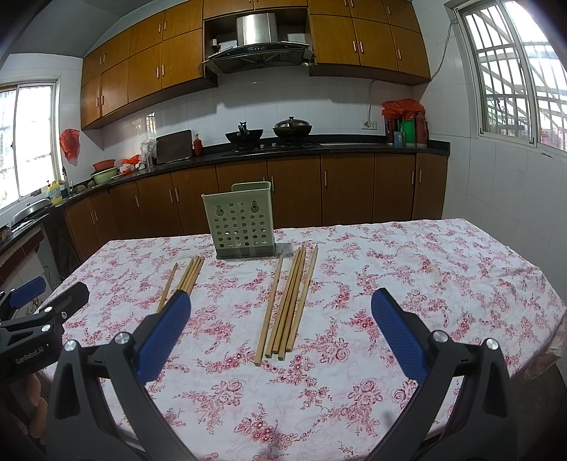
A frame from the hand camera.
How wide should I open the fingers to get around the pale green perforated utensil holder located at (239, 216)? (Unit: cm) 13.0 centimetres
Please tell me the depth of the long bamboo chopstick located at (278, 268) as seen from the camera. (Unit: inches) 15.9 inches
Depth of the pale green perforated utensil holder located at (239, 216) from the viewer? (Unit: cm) 41.7 centimetres
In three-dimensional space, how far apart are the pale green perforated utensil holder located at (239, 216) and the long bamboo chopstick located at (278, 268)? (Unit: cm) 12.4 centimetres
